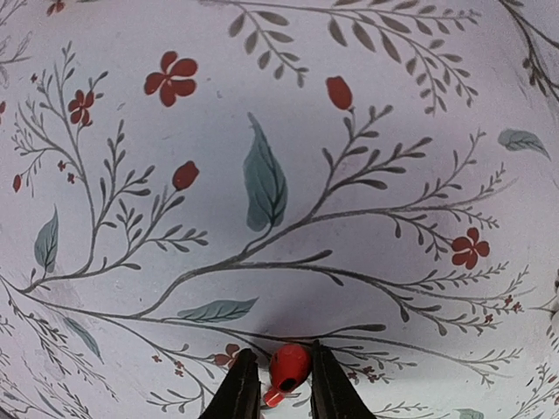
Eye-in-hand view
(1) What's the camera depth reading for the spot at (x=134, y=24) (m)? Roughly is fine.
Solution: The spot at (x=134, y=24) sits about 0.07 m away.
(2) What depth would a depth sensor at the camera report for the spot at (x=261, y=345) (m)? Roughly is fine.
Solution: The depth is 0.09 m.
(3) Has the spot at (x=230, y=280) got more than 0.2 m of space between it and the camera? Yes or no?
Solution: no
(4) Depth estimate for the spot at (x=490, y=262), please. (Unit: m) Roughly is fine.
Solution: The spot at (x=490, y=262) sits about 0.08 m away.
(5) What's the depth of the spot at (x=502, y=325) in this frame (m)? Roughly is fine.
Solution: I'd estimate 0.09 m.
